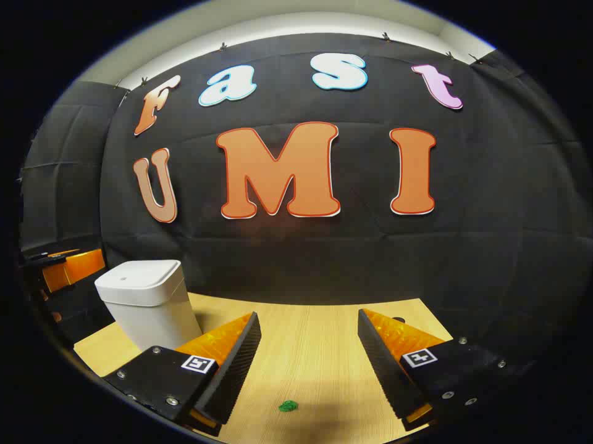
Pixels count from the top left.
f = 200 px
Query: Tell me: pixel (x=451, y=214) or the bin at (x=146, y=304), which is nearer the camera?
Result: The bin at (x=146, y=304).
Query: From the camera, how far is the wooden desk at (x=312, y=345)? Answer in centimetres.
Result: Around 54.7 centimetres.
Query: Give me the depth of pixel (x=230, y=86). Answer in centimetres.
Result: Around 63.0 centimetres.
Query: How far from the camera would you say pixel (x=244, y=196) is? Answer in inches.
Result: Around 27.9 inches.
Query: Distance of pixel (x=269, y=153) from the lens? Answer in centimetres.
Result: Around 66.7 centimetres.
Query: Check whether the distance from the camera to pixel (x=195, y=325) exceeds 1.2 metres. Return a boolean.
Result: False
